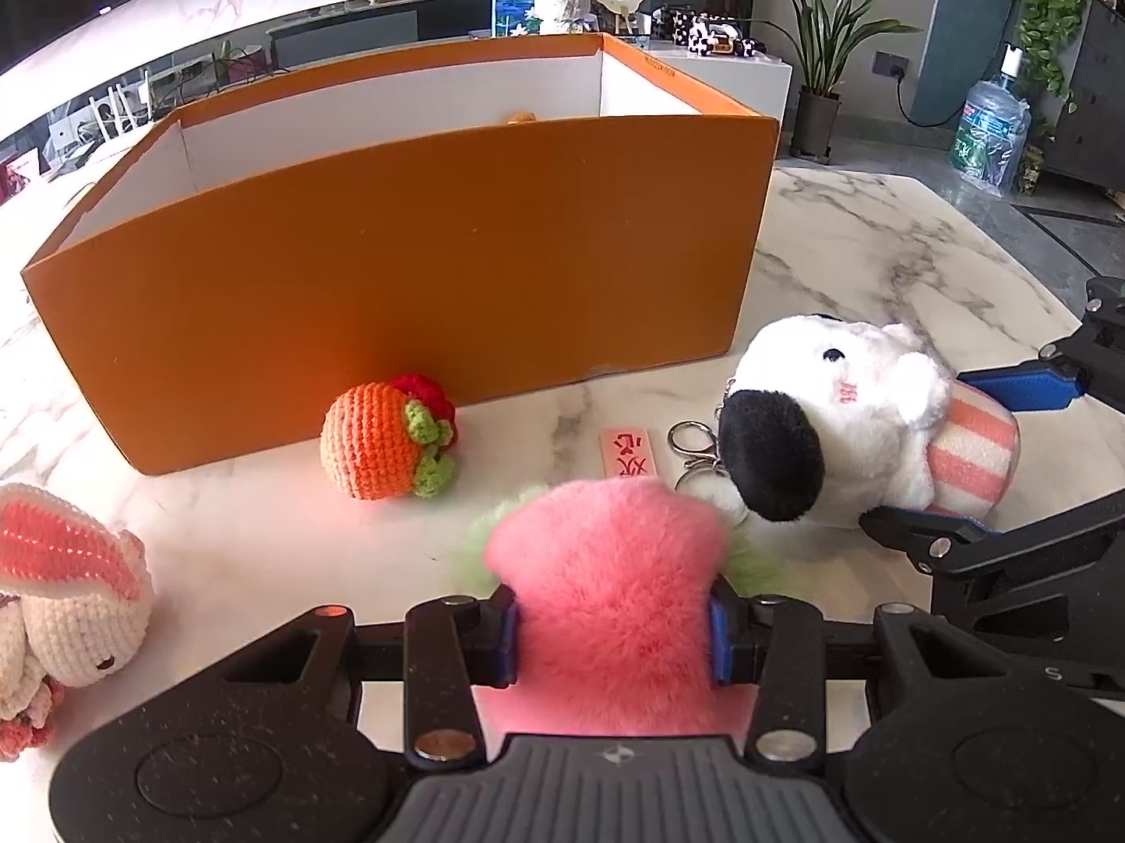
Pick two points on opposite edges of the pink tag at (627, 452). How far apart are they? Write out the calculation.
Real size ≈ 2.1 cm
Opposite edges: (601, 452), (653, 452)
Size in the image = 653 − 601 = 52 px
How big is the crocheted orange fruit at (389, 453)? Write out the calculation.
Real size ≈ 4.2 cm
Opposite edges: (387, 381), (391, 499)
Size in the image = √((391 − 387)² + (499 − 381)²) = 118 px
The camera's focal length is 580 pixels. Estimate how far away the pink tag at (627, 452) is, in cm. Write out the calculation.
Depth = focal length × real size ÷ size in the image = 580 × 2.1 ÷ 52 = 23.4 cm
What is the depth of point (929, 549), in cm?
15.5
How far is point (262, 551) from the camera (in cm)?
18.9
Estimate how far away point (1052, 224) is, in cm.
161.0
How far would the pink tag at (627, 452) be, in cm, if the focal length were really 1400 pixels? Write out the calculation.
Depth = focal length × real size ÷ size in the image = 1400 × 2.1 ÷ 52 = 56.5 cm
